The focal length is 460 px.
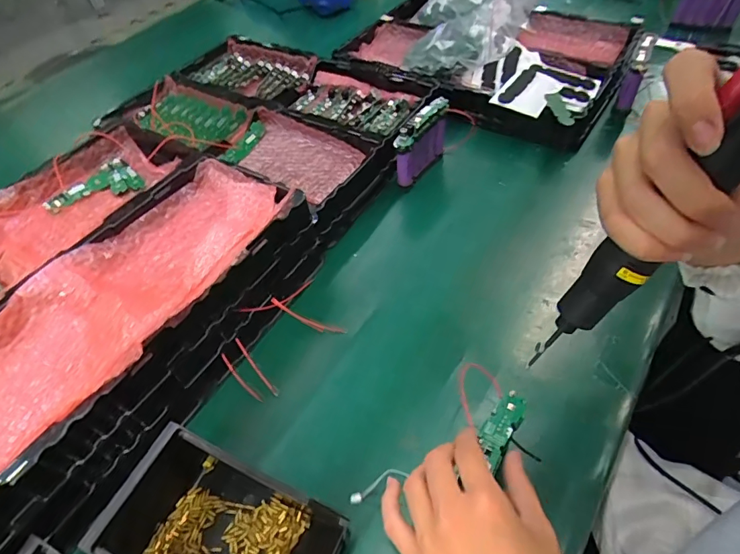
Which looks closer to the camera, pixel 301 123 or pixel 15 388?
pixel 15 388

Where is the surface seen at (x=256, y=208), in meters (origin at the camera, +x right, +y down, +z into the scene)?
(-0.133, -0.080, 0.535)

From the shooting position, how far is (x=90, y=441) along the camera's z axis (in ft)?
1.239

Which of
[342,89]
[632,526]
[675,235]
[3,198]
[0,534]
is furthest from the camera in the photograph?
[342,89]

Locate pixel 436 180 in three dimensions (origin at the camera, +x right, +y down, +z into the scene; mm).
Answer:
(95, -140, 661)

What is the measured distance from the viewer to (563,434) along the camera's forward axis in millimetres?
440

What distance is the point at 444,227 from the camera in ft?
2.043

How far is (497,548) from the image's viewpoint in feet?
0.857

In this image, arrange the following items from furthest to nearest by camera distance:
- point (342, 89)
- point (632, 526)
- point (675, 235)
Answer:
1. point (342, 89)
2. point (632, 526)
3. point (675, 235)

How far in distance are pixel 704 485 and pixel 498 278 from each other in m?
0.305

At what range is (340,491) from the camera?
1.364 feet

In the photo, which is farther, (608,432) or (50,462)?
(608,432)

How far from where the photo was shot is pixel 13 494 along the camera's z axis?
347 mm

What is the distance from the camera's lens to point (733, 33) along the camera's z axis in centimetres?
73.5

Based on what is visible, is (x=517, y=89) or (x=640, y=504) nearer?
(x=640, y=504)

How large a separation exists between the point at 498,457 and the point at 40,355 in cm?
42.4

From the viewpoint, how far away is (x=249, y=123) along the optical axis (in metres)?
0.711

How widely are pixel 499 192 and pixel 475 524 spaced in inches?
18.26

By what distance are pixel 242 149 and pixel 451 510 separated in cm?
56.5

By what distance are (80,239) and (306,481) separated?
35.1cm

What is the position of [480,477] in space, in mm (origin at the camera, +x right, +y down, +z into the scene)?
(69, 125, 285)

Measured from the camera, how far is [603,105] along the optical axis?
2.125 feet

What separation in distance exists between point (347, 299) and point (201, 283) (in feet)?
0.590
